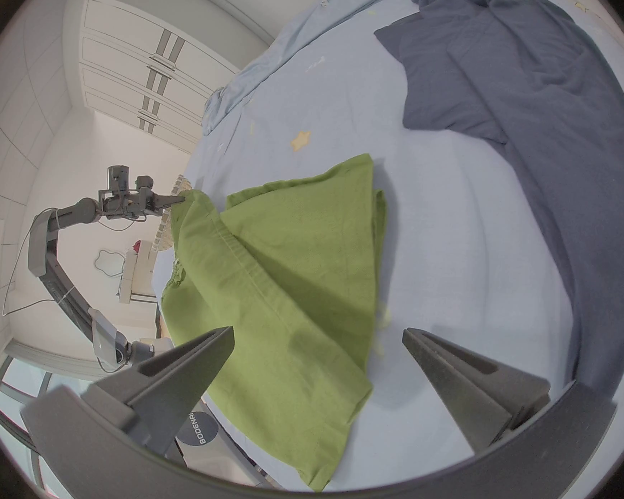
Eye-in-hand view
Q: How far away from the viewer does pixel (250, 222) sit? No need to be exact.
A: Approximately 197 millimeters.
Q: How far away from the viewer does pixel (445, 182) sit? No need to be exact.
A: Approximately 104 millimeters.
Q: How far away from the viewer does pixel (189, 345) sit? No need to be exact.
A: Approximately 66 millimeters.
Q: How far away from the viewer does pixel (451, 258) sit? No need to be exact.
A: Approximately 95 millimeters.
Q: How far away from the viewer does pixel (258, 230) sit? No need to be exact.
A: Approximately 188 millimeters.
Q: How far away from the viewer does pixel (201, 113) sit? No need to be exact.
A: Approximately 1283 millimeters.
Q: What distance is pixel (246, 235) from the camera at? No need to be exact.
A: Depth: 199 millimeters.
